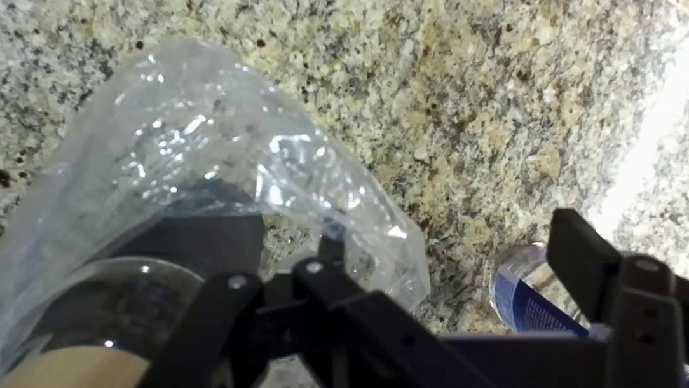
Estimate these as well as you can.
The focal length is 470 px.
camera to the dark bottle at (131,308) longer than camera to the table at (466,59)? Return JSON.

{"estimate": false}

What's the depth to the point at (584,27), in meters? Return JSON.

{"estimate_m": 0.331}

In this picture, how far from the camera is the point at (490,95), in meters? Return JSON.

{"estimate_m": 0.332}

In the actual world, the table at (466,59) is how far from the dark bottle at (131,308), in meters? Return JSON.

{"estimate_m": 0.270}

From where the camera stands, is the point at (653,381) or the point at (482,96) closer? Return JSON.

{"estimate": "point at (653,381)"}

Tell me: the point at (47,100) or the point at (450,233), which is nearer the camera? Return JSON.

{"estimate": "point at (47,100)"}

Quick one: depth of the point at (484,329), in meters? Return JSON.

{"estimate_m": 0.365}

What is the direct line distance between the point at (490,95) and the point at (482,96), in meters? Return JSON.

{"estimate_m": 0.006}

